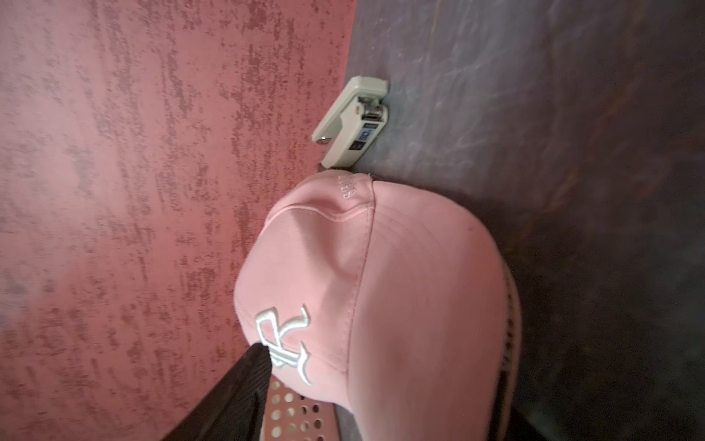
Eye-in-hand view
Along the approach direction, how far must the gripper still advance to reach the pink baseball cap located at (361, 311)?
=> The pink baseball cap located at (361, 311) is 17 millimeters ahead.
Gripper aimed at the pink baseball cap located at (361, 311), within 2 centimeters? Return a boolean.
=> True
